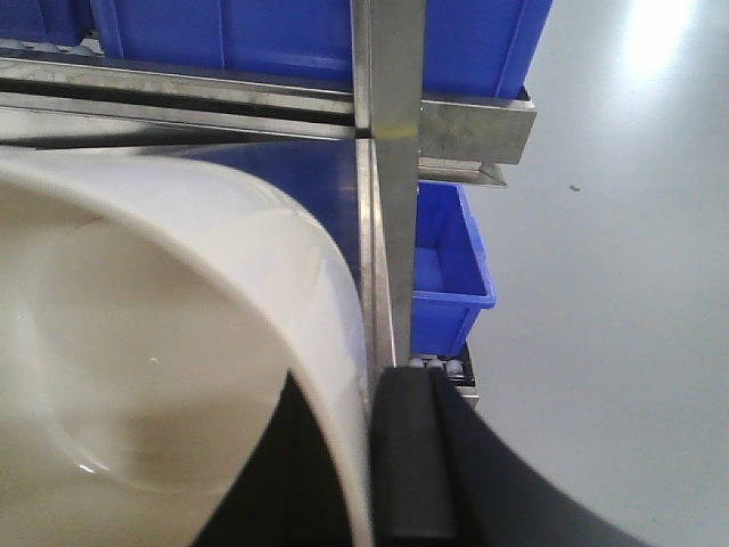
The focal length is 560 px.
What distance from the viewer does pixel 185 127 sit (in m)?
0.564

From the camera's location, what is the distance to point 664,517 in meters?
1.110

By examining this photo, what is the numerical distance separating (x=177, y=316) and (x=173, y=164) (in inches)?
2.45

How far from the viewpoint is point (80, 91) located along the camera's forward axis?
0.562 meters

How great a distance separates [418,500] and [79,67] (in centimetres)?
59.0

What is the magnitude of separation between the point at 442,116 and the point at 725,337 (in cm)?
126.2

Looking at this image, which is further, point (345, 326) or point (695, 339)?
point (695, 339)

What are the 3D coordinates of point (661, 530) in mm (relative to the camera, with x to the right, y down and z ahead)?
(570, 529, 1089)

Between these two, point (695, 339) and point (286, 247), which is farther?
point (695, 339)

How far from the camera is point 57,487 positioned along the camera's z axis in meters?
0.162

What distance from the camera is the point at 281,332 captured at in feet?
0.264

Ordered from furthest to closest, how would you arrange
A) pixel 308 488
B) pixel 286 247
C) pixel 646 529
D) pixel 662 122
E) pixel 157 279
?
pixel 662 122 > pixel 646 529 > pixel 157 279 > pixel 286 247 > pixel 308 488

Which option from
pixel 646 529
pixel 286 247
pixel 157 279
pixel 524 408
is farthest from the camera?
pixel 524 408

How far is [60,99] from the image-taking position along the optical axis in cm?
55.7

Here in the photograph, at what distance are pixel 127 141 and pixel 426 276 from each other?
0.845 m

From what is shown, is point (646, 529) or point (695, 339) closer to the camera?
point (646, 529)

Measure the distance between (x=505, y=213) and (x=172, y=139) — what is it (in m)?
1.407

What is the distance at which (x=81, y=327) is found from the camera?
0.531 ft

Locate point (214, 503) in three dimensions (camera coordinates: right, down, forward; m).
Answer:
(-0.043, 0.072, 0.165)

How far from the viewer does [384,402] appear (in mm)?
100

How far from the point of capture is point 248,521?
68mm

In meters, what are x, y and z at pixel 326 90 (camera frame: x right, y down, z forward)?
(-0.038, -0.166, 0.572)

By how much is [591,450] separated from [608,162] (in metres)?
1.211
